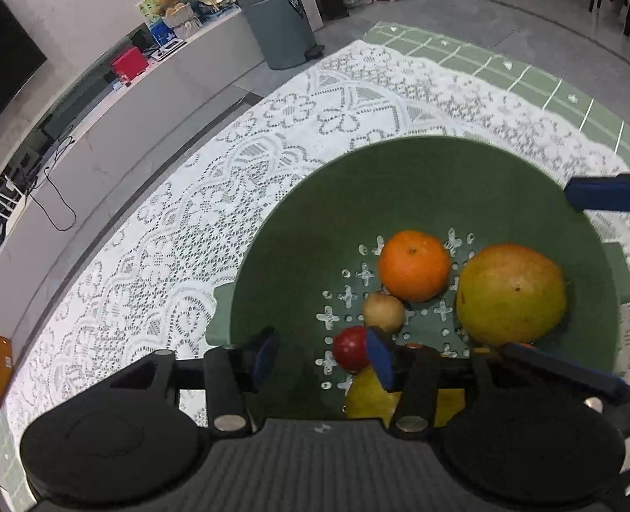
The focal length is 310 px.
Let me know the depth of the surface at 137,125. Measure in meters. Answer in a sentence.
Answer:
Looking through the camera, the surface at 137,125 is about 1.097 m away.
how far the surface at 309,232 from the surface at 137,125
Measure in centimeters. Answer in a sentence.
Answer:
Taking depth into account, the surface at 309,232 and the surface at 137,125 are 131.3 cm apart.
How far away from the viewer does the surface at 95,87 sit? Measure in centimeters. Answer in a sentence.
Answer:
Looking through the camera, the surface at 95,87 is about 105.6 cm away.
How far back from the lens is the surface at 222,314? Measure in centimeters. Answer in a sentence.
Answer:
The z-distance from the camera to the surface at 222,314 is 14.9 cm.
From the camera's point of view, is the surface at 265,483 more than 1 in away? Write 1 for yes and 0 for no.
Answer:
1
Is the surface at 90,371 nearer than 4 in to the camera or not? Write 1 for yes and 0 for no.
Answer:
0
